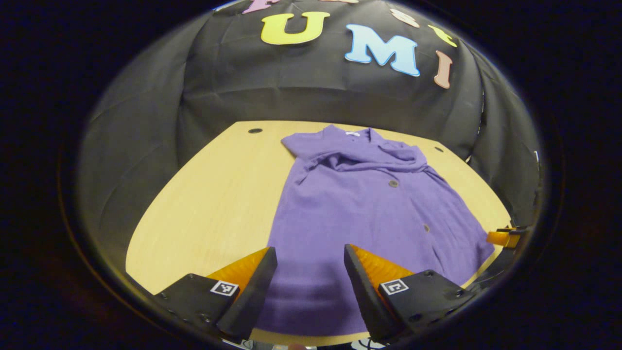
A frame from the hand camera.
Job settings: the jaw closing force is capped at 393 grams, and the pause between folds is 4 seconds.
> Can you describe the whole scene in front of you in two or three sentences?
A purple buttoned garment lies on a light wood-coloured table, with its upper part bunched up or folded over. My two gripper jaws, black with orange parts and small printed markers, reach in from the bottom of the view. Behind the table hangs dark fabric with colourful letters on it, and the round wide-angle lens leaves the corners black.
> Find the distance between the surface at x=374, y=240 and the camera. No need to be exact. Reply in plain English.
9 inches, roughly.
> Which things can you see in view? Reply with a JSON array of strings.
["purple garment", "light wooden table", "black and orange gripper jaws", "square printed markers", "dark fabric backdrop", "colourful letters"]
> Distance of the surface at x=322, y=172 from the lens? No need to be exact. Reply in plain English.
About 14 inches from the camera.
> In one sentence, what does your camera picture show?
It shows a wide-angle view of a purple garment spread on a light wooden table between my gripper jaws, with colourful letters on a dark backdrop behind it.
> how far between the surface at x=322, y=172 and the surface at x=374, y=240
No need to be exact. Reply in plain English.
The distance is about 8 inches.
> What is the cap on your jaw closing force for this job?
My jaw closing force is capped at 393 grams.
